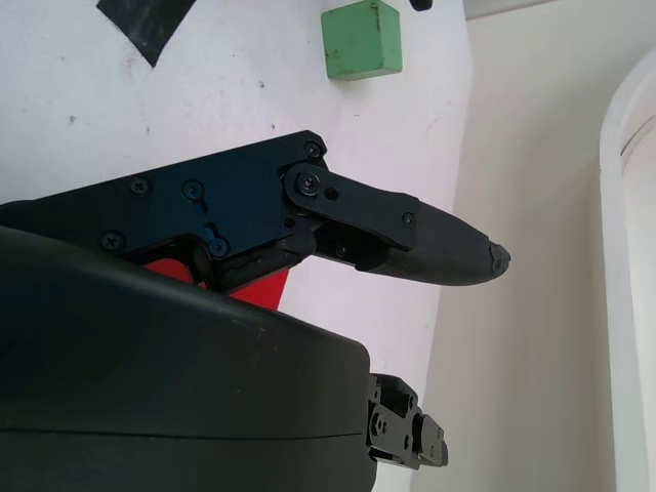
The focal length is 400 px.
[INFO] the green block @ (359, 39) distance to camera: 0.303 metres
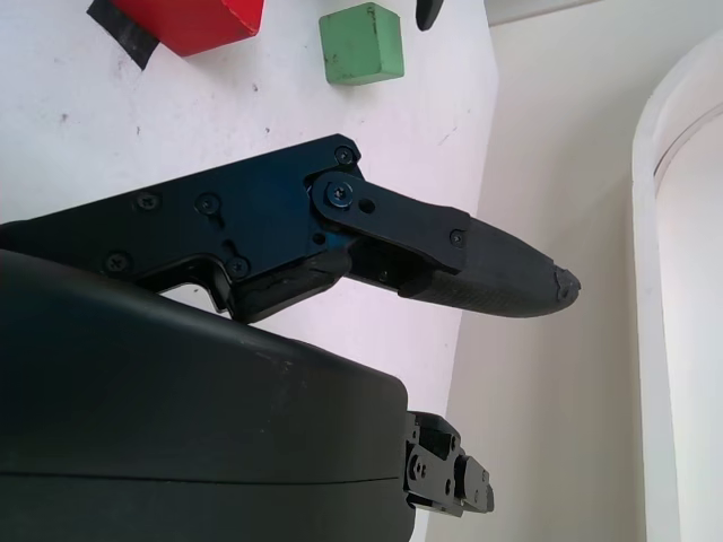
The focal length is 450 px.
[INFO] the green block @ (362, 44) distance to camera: 0.331 metres
